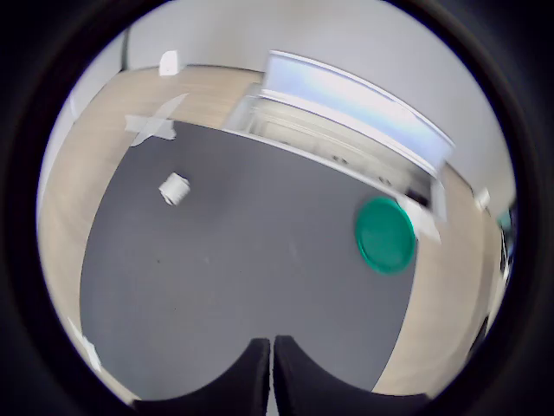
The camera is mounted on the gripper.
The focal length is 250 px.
### Does the surface at (305,246) sit beyond the 410 mm mark from the camera?
no

### Say whether the green lid seen at (385,234) sits closer to the lens than the surface at (209,349) does.
no

### Is the surface at (176,383) more than 300 mm from where the picture was taken?
no

### Determine whether the white terminal seen at (175,188) is located at a distance greater than 400 mm from the camera.
no

### Find the distance between the green lid seen at (385,234) and the surface at (225,224). Tell me briefly.
Roughly 175 mm in a straight line.

### For this image, is the surface at (318,31) less than 150 mm away from the camera?
no

### dist the surface at (305,246) to the white terminal seen at (175,188)? Tell me briefly.
Looks like 144 mm.

